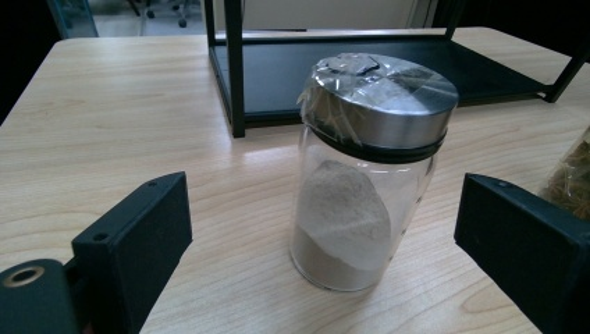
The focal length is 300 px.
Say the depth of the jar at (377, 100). 9.9 cm
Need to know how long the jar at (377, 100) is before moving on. 11.6 cm
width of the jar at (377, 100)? 5.3 cm
